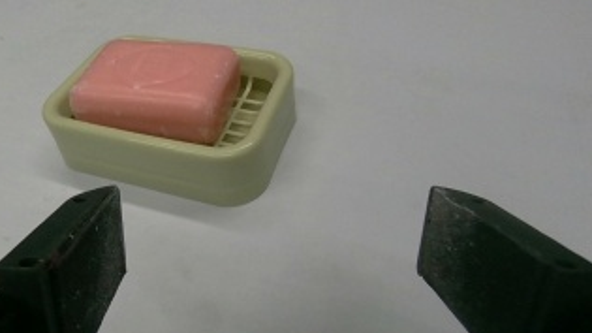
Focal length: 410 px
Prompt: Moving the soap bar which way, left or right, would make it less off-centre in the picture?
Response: right

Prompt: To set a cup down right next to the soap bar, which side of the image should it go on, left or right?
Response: left

